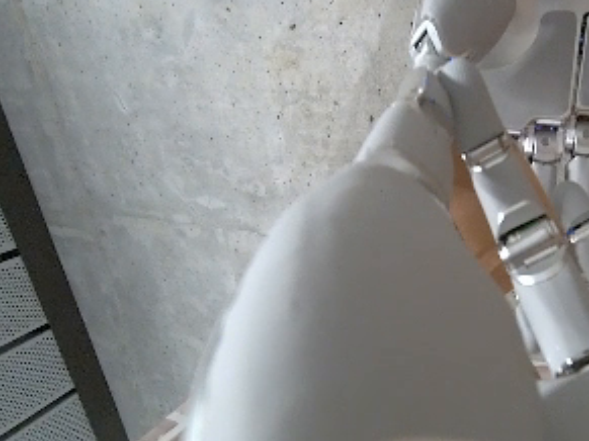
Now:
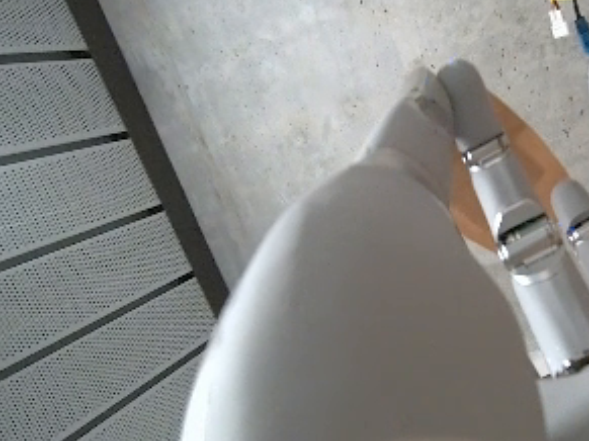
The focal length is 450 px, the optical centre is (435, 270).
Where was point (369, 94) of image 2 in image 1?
out of view
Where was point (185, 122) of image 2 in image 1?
out of view
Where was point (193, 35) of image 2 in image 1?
out of view
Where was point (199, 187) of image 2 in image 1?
[5, 53]
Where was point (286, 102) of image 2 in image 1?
out of view
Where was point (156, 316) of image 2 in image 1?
out of view
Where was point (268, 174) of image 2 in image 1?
[103, 64]
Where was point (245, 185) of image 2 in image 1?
[71, 69]
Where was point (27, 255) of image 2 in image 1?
out of view
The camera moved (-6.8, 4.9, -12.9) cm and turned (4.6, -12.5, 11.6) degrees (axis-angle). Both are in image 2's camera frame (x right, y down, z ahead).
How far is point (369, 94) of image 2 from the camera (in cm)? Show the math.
Match in image 1: out of view, so can't triangulate
Depth ~ 98.5 cm
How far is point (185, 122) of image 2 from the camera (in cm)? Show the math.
Match in image 1: out of view, so can't triangulate
Depth ~ 125.0 cm
